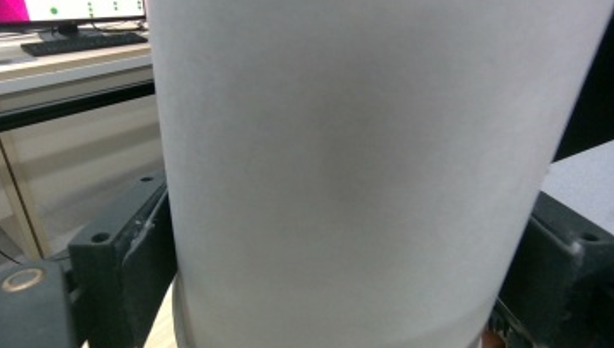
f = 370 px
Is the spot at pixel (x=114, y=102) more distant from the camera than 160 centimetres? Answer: No.
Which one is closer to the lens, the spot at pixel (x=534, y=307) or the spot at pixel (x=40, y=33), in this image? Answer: The spot at pixel (x=534, y=307).
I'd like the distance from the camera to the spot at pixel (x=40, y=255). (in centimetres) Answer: 142 centimetres.
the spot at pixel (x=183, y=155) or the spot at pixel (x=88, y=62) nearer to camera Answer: The spot at pixel (x=183, y=155).
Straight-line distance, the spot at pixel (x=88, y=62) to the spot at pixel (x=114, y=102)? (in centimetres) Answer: 43 centimetres.
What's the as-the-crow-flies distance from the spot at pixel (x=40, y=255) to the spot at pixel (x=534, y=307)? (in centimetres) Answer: 176 centimetres.
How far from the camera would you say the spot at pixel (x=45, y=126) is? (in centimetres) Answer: 125 centimetres.
